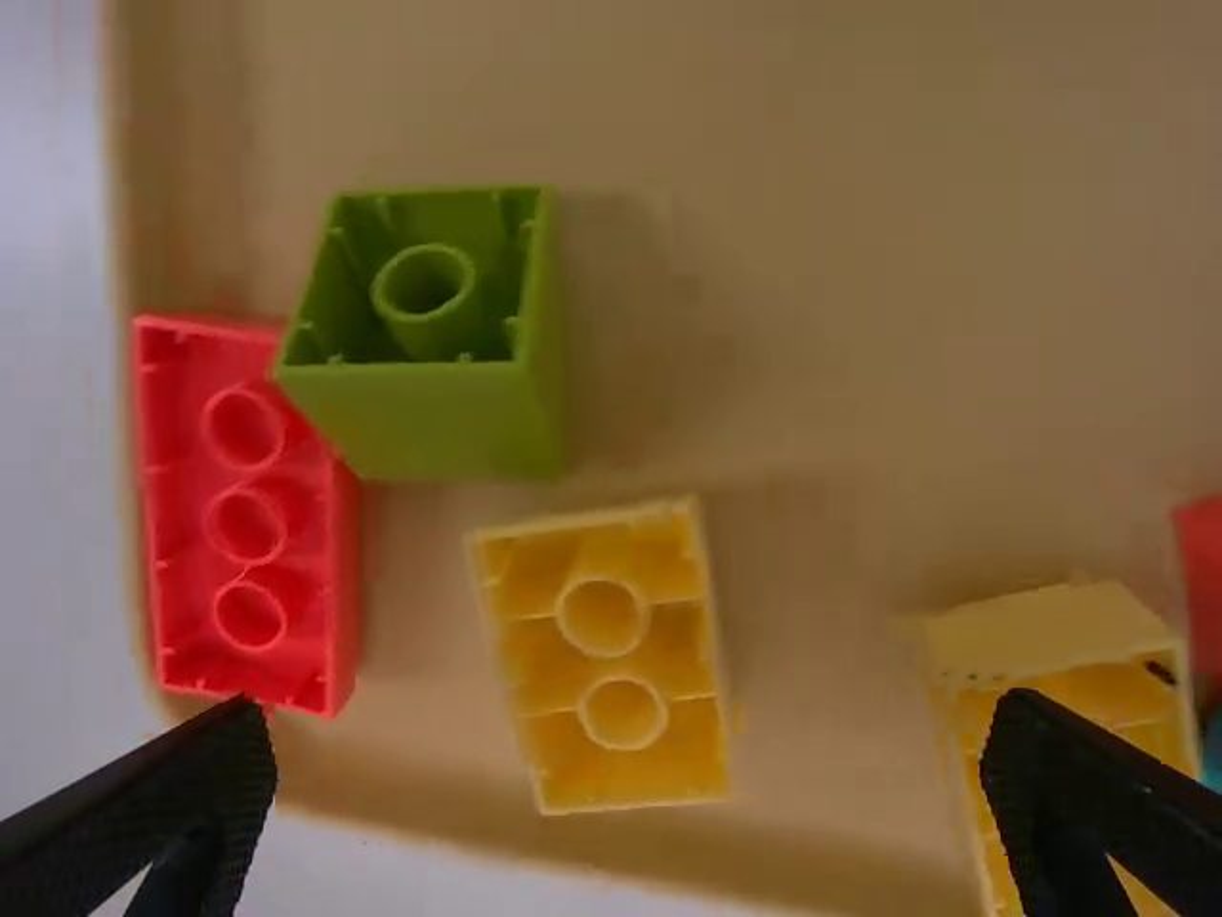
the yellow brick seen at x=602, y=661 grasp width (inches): 1.3
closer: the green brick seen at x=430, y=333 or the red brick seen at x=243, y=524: green brick
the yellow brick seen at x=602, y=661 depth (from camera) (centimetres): 11.3
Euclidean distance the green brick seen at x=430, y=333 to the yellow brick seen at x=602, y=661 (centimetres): 5.4
